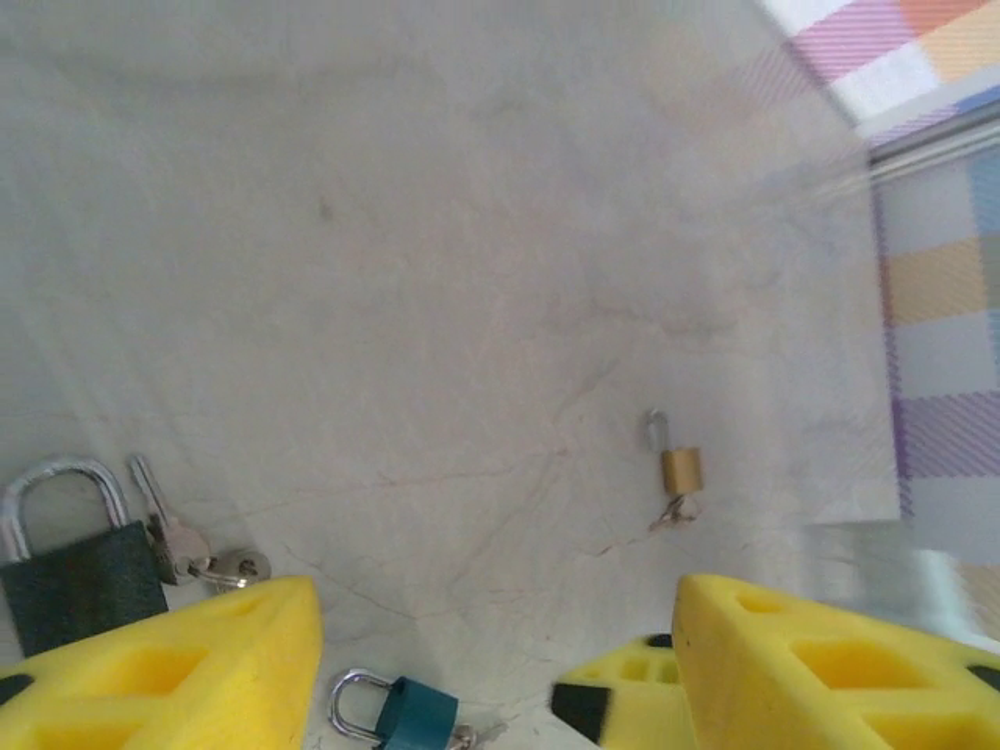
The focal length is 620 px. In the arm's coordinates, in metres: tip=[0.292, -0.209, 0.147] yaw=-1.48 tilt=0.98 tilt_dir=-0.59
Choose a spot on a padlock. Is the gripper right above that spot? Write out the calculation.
Padlock: pixel (74, 592)
Spot straight below the gripper: (208, 572)
Error right in the image ≈ -0.035 m
Error up in the image ≈ -0.003 m
Image right, in the arm's axes = (cos(yaw), sin(yaw)) = (cos(-1.48), sin(-1.48)) = (0.091, -0.996)
Image up, in the arm's axes = (-sin(yaw), cos(yaw)) = (0.996, 0.091)
Move = error right × image right + error up × image up = -0.035 × (0.091, -0.996) + (-0.003) × (0.996, 0.091) = (-0.006, 0.035) m
Goal = tip + move = (0.292, -0.209) + (-0.006, 0.035) = (0.286, -0.174) m
Distance to move = √((-0.006)² + 0.035²) = 0.036 m
Lined up (within 0.02 m)? 0.036 ≥ 0.02, so no
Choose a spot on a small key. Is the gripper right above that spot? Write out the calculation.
Small key: pixel (178, 546)
Spot straight below the gripper: (208, 572)
Error right in the image ≈ -0.009 m
Error up in the image ≈ 0.008 m
Image right, in the arm's axes = (cos(yaw), sin(yaw)) = (cos(-1.48), sin(-1.48)) = (0.091, -0.996)
Image up, in the arm's axes = (-sin(yaw), cos(yaw)) = (0.996, 0.091)
Move = error right × image right + error up × image up = -0.009 × (0.091, -0.996) + 0.008 × (0.996, 0.091) = (0.007, 0.010) m
Goal = tip + move = (0.292, -0.209) + (0.007, 0.010) = (0.299, -0.199) m
Distance to move = √(0.007² + 0.010²) = 0.012 m
Lined up (within 0.02 m)? 0.012 < 0.02, so yes
